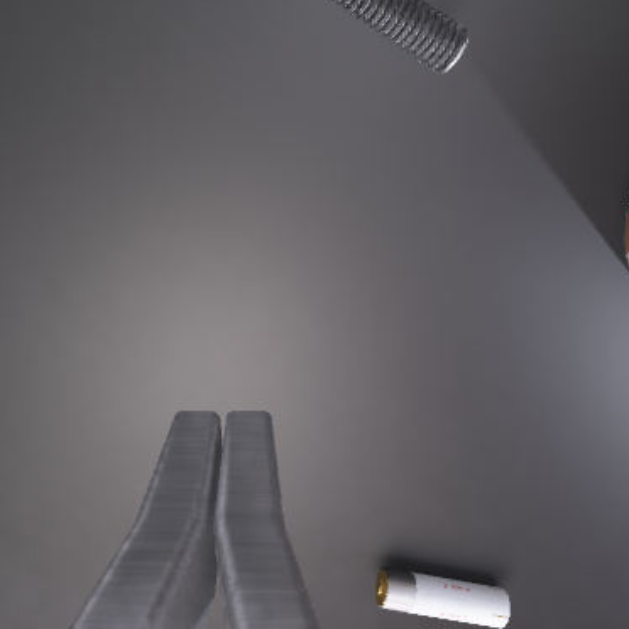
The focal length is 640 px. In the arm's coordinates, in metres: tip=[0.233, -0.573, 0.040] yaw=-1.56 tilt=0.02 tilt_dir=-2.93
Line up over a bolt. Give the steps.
Bolt: at (401, 19)
Going straight down, the gripper lands at: (254, 197)
Gap right in the picture ≈ 0.031 m
Gap up in the picture ≈ 0.045 m
Picture right, in the arm's axes = (cos(yaw), sin(yaw)) = (cos(-1.56), sin(-1.56)) = (0.011, -1.000)
Picture up, in the arm's axes = (-sin(yaw), cos(yaw)) = (1.000, 0.011)
Move = gap right · picture right + gap up · picture up = 0.031 · (0.011, -1.000) + 0.045 · (1.000, 0.011) = (0.045, -0.031) m
Target = tip + move = (0.233, -0.573) + (0.045, -0.031) = (0.278, -0.604) m
Length of the move = √(0.045² + (-0.031)²) = 0.055 m
Lined up before the move (within 0.02 m)? 0.055 ≥ 0.02, so no
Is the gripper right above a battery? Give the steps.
Battery: at (442, 597)
Going straight down, the gripper lands at: (254, 197)
Gap right in the picture ≈ 0.065 m
Gap up in the picture ≈ -0.159 m
Picture right, in the arm's axes = (cos(yaw), sin(yaw)) = (cos(-1.56), sin(-1.56)) = (0.011, -1.000)
Picture up, in the arm's axes = (-sin(yaw), cos(yaw)) = (1.000, 0.011)
Move = gap right · picture right + gap up · picture up = 0.065 · (0.011, -1.000) + (-0.159) · (1.000, 0.011) = (-0.158, -0.067) m
Target = tip + move = (0.233, -0.573) + (-0.158, -0.067) = (0.075, -0.640) m
Length of the move = √((-0.158)² + (-0.067)²) = 0.172 m
Lined up (within 0.02 m)? 0.172 ≥ 0.02, so no
